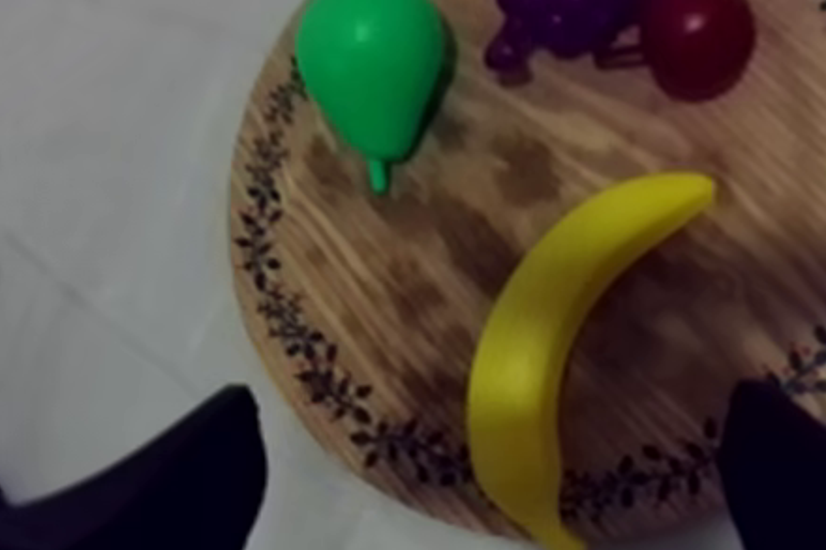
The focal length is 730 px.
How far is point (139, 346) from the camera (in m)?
0.339
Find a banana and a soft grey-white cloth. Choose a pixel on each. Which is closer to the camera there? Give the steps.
Banana: at (642, 209), depth ≈ 25.3 cm
Soft grey-white cloth: at (74, 34), depth ≈ 39.9 cm
Depths: 25.3 < 39.9
Closer to the camera: banana
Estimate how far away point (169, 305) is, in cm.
33.9
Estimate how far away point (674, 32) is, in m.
0.253
